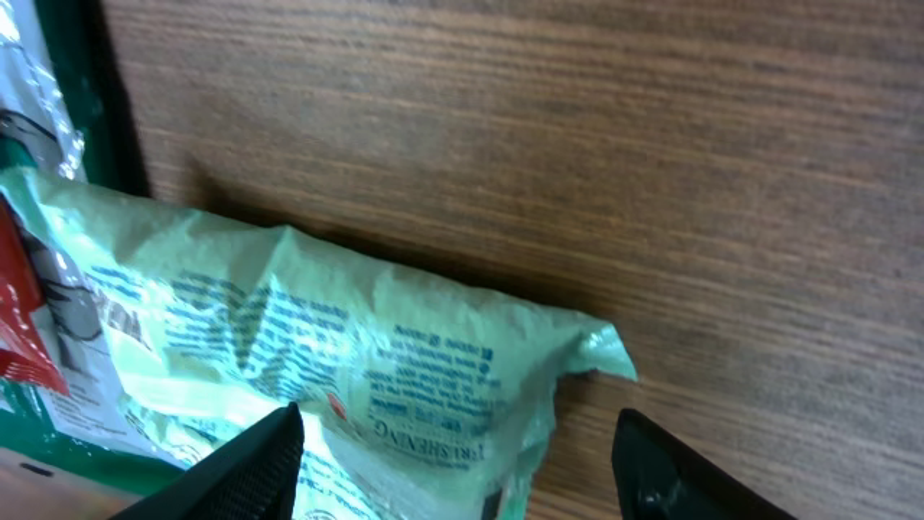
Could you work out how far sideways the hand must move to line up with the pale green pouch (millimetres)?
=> left 39
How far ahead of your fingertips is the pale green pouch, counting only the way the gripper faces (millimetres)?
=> 5
